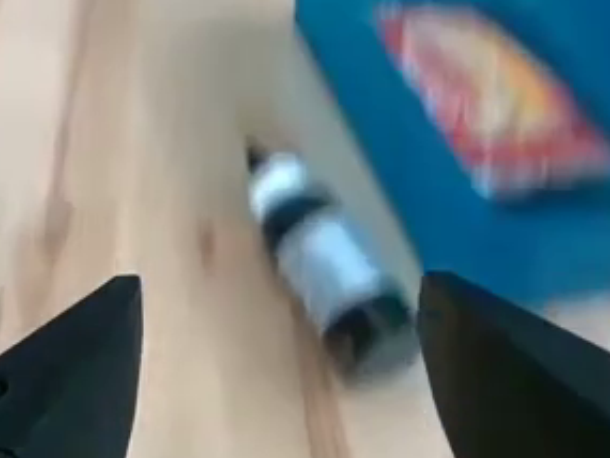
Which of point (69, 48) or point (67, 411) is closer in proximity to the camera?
point (67, 411)

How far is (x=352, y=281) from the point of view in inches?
10.45

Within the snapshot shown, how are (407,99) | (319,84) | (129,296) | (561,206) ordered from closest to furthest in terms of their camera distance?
(129,296) → (407,99) → (561,206) → (319,84)

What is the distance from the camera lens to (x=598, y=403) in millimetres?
69

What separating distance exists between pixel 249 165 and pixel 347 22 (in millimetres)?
89

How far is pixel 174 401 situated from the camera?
0.843ft

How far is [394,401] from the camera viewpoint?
0.275 meters

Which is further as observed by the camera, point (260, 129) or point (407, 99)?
point (260, 129)

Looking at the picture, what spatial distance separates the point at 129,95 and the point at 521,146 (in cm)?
20.2

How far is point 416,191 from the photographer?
12.20 inches

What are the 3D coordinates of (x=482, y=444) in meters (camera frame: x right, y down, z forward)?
(0.022, 0.027, 0.091)

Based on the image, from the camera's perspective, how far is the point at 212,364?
270 millimetres

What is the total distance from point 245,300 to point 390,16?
0.705 feet

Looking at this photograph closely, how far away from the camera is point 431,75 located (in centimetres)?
38.4

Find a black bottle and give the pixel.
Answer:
(322,266)

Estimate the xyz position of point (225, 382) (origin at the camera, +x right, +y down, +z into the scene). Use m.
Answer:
(-0.031, 0.058, 0.266)

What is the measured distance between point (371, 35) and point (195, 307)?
0.481 feet

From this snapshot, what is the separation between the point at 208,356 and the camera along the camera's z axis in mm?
272
